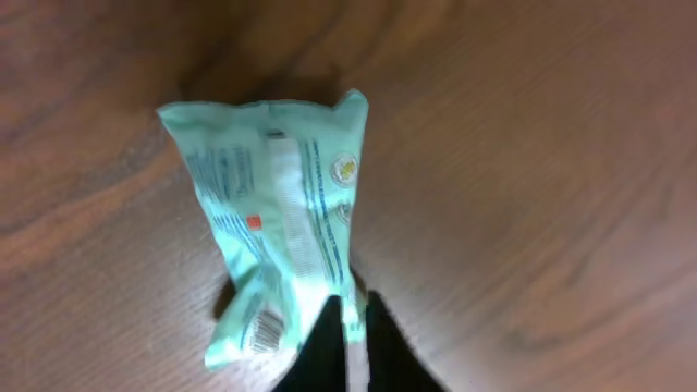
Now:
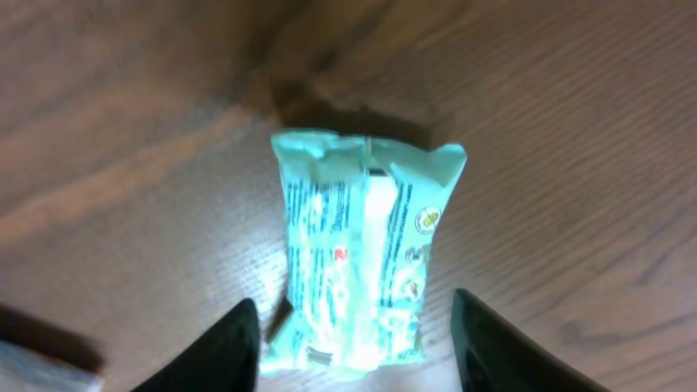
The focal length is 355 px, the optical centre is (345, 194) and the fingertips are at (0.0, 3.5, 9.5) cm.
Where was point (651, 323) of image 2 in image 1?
[584, 323]
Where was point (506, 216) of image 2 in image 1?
[439, 235]
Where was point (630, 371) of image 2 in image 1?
[572, 372]
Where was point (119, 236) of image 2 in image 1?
[43, 297]
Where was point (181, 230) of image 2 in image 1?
[112, 283]
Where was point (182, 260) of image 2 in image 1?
[116, 314]
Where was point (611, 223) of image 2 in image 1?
[536, 234]
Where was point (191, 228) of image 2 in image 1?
[122, 279]
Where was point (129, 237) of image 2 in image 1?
[54, 297]
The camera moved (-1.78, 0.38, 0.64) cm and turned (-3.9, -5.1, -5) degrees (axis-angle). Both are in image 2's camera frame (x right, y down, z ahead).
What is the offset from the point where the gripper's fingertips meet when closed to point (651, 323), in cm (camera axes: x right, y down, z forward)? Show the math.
Same point in image 1: (584, 323)
Lens distortion: small
Without the rotation = (584, 323) rotated by (3.9, 5.1, 5) degrees = (614, 326)
Parallax in x = 614 − 651 = -37 px
Pixels from centre = 614 − 345 = 269 px
Depth = (focal length × move right − pixels from centre × move ahead) / parallax = (355 × (-1.78) − 269 × 0.64) / (-37) = (-631.9 − 172.16) / (-37) = -804.06 / (-37) = 21.7 cm
Right of the camera ≈ 19.0 cm
Down from the camera ≈ 8.0 cm
From the fingertips = (right, down, depth) − fingertips = (19.0, 8.0, 21.7) − (0.0, 3.5, 9.5) = (19.0, 4.5, 12.2) cm
Between the fingers? no
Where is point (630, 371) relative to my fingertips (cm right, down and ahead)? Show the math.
Same point in image 1: (572, 372)
Lens distortion: small
Without the rotation = (572, 372) rotated by (3.9, 5.1, 5) degrees = (594, 373)
Parallax in x = 594 − 630 = -36 px
Pixels from centre = 594 − 345 = 249 px
Depth = (focal length × move right − pixels from centre × move ahead) / parallax = (355 × (-1.78) − 249 × 0.64) / (-36) = (-631.9 − 159.36) / (-36) = -791.26 / (-36) = 22.0 cm
Right of the camera ≈ 17.9 cm
Down from the camera ≈ 11.1 cm
From the fingertips = (right, down, depth) − fingertips = (17.9, 11.1, 22.0) − (0.0, 3.5, 9.5) = (17.9, 7.6, 12.5) cm
Between the fingers? no
